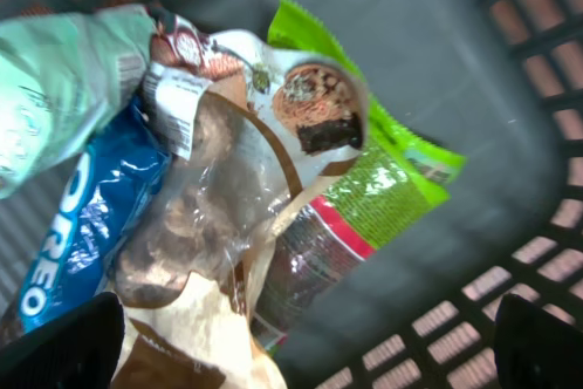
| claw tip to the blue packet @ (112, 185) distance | 13.0 cm |
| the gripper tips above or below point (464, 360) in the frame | above |
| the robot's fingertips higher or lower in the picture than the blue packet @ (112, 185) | lower |
